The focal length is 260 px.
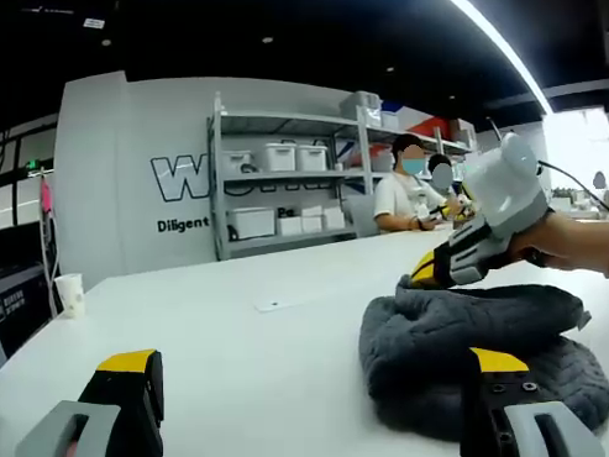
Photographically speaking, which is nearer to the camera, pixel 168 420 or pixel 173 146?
pixel 168 420

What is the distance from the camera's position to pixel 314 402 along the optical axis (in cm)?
17.7

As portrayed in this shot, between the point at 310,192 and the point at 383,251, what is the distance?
2.280 meters

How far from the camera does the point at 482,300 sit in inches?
6.48

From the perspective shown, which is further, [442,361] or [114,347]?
[114,347]

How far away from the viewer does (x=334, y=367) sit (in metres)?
0.227

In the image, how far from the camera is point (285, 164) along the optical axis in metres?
2.203

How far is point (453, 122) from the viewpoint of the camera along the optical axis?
4499 mm

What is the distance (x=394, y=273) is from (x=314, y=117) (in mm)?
2224

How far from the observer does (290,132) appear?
9.258 feet

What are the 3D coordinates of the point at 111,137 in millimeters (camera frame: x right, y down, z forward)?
(-1898, -915, 1949)

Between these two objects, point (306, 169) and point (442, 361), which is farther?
point (306, 169)

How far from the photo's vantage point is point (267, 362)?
246 mm

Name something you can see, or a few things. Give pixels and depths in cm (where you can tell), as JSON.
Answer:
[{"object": "grey towel", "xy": [479, 340], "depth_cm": 13.3}, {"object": "white table", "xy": [267, 351], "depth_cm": 27.2}, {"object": "paper cup", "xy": [68, 293]}]

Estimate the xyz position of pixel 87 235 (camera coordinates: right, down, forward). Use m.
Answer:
(-2.032, 0.037, 1.816)

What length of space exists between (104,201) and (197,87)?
155.9 cm

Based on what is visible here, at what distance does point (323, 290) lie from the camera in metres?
0.485

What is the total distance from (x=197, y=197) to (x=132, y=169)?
74.0 centimetres
